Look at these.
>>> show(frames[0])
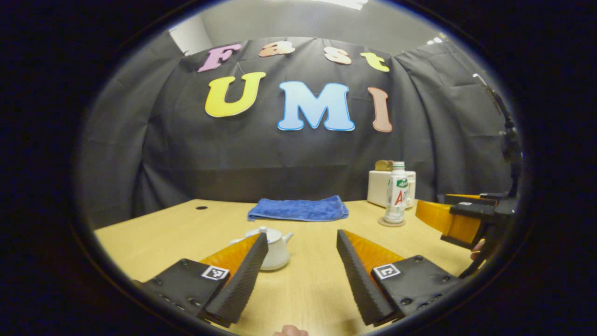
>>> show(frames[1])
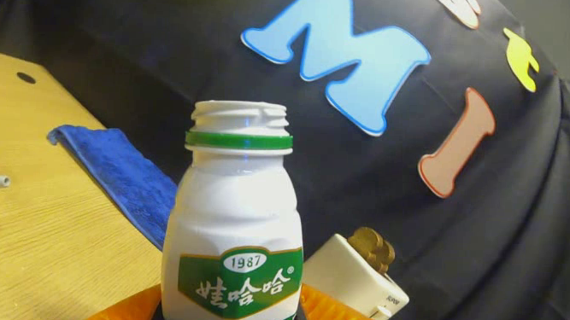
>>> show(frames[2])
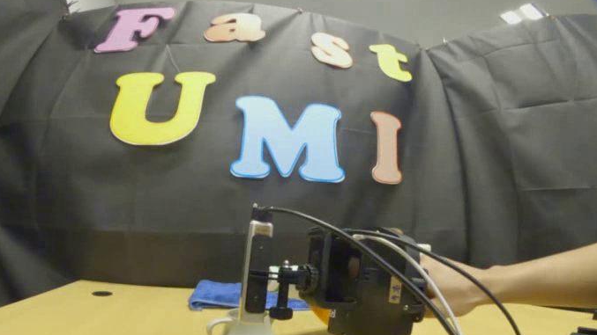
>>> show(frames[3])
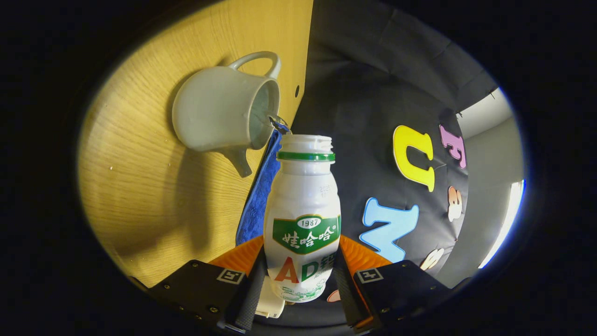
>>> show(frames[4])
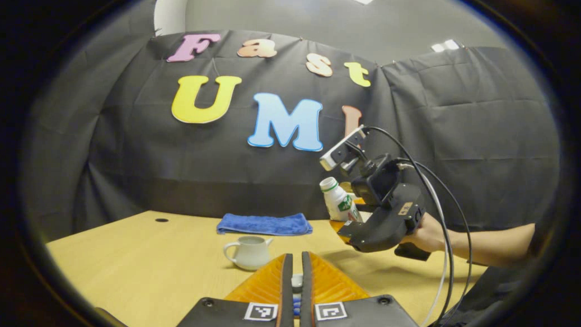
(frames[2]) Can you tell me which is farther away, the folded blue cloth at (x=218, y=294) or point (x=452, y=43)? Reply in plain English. Of the two, the folded blue cloth at (x=218, y=294) and point (x=452, y=43), the farther is point (x=452, y=43).
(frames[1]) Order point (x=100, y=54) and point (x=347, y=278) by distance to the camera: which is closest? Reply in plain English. Between point (x=100, y=54) and point (x=347, y=278), the one more in the foreground is point (x=347, y=278).
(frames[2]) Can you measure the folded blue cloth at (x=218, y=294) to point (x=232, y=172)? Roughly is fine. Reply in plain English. Point (x=232, y=172) lies at a distance from the folded blue cloth at (x=218, y=294) of about 17 in.
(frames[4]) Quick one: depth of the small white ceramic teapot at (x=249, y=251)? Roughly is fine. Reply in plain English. Relative to the camera, the small white ceramic teapot at (x=249, y=251) sits at a depth of 13 in.
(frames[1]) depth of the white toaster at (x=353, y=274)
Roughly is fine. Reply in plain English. The white toaster at (x=353, y=274) appears at a camera distance of 14 in.
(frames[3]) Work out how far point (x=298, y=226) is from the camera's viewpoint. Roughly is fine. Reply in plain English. Along the camera's viewing axis, point (x=298, y=226) is 3 in out.
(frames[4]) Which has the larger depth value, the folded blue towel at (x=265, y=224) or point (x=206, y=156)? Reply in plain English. Seen from the camera, of the folded blue towel at (x=265, y=224) and point (x=206, y=156) the further one is point (x=206, y=156).
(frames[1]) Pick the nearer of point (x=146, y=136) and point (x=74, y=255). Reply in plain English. Of the two, point (x=146, y=136) and point (x=74, y=255), the one nearest the camera is point (x=74, y=255).
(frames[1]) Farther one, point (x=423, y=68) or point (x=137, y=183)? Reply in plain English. Of the two, point (x=423, y=68) and point (x=137, y=183), the farther is point (x=423, y=68).
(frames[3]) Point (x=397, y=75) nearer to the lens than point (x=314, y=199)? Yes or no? No.
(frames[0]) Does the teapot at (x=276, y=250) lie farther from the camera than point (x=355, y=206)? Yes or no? No.
